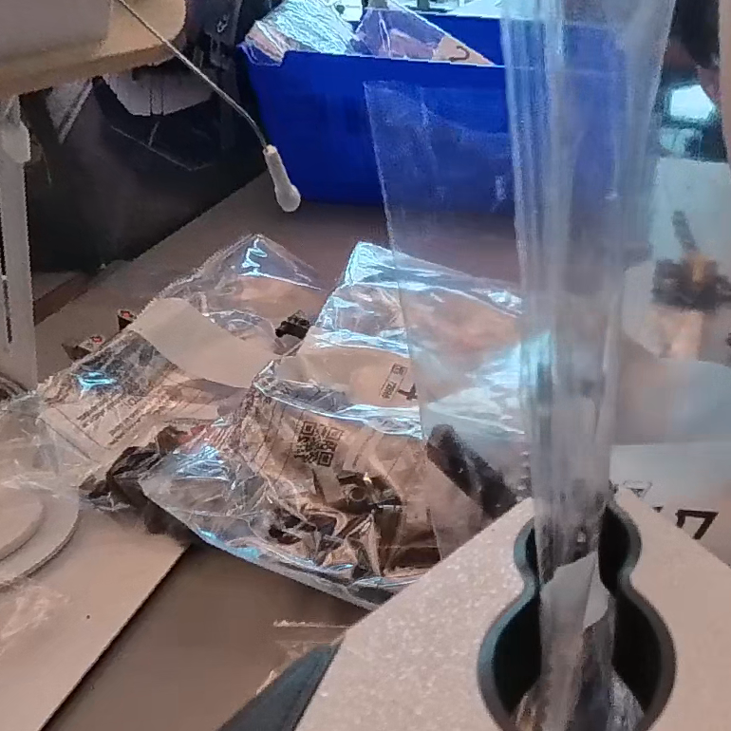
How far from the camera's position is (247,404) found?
1.077ft

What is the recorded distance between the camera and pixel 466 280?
1.425 feet

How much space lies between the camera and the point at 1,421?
38.0cm

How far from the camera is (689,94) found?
0.466 ft

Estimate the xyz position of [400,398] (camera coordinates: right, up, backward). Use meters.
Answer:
(0.017, -0.016, -0.354)

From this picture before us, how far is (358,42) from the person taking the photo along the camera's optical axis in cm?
73.4

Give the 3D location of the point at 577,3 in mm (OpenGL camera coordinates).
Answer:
(22, 35, -85)

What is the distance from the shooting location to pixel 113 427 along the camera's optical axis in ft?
1.245

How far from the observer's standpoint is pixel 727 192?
140 mm

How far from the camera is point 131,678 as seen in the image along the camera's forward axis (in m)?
0.271

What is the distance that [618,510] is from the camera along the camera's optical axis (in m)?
0.115

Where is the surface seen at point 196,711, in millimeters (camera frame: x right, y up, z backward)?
(-55, -113, -254)
